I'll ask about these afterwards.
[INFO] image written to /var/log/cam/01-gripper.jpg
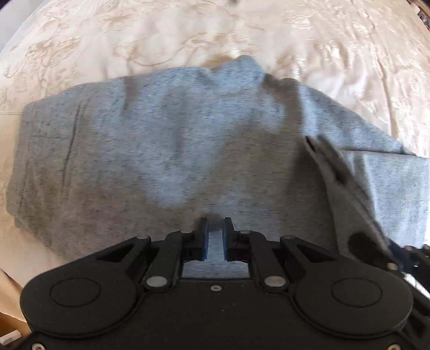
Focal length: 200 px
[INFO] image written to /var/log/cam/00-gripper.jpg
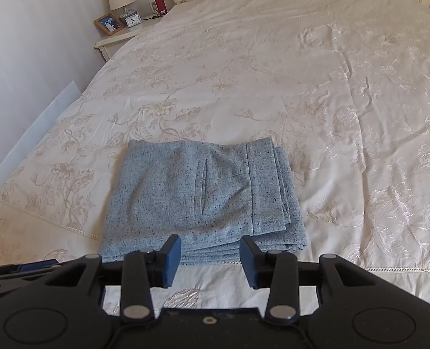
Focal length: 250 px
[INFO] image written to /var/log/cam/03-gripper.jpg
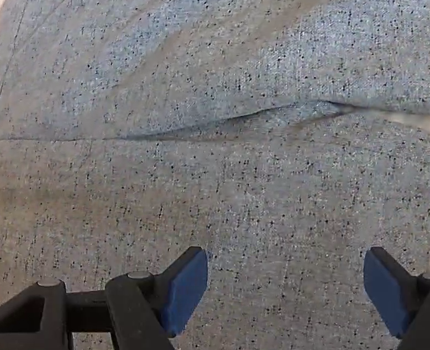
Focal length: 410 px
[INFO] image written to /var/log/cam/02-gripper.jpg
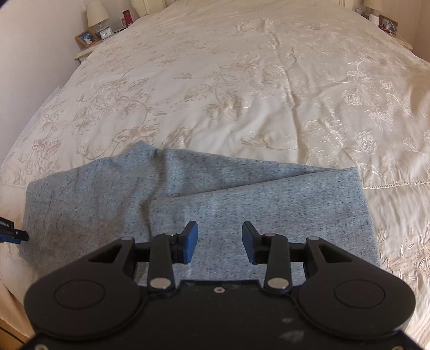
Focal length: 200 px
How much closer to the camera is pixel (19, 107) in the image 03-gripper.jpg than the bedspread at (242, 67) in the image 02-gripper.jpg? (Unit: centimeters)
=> 9.4 centimetres.
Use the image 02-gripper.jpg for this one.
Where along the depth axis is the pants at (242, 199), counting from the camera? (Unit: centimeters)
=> Approximately 23.7 centimetres.
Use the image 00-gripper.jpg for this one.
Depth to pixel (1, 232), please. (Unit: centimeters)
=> Approximately 45.8 centimetres.
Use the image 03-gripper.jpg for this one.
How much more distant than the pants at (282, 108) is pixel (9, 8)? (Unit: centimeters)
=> Approximately 14.3 centimetres.
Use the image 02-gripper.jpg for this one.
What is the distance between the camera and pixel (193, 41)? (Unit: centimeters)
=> Approximately 57.3 centimetres.
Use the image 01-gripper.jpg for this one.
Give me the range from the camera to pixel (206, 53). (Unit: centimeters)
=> Approximately 22.1 centimetres.
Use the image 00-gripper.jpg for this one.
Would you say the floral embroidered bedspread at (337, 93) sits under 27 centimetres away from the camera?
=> No.
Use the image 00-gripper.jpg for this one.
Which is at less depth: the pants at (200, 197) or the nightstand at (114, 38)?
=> The pants.
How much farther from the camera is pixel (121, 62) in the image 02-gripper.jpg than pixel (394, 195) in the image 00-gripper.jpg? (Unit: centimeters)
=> 23.3 centimetres.
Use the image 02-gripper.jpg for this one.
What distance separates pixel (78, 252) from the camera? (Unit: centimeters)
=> Approximately 21.3 centimetres.
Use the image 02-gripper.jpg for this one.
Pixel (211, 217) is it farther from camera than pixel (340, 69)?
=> No.
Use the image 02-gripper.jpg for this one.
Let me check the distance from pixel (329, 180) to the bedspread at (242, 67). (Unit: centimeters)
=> Approximately 34.0 centimetres.
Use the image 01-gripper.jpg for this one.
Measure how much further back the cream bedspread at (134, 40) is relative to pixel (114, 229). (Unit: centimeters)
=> Approximately 6.4 centimetres.
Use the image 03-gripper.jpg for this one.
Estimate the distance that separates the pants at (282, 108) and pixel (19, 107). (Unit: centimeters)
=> Approximately 23.3 centimetres.
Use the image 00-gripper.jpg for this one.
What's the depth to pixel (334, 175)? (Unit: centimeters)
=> Approximately 37.9 centimetres.
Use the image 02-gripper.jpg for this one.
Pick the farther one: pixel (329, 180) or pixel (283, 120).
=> Pixel (283, 120).
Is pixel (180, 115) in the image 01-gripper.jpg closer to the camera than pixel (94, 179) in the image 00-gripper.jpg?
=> Yes.
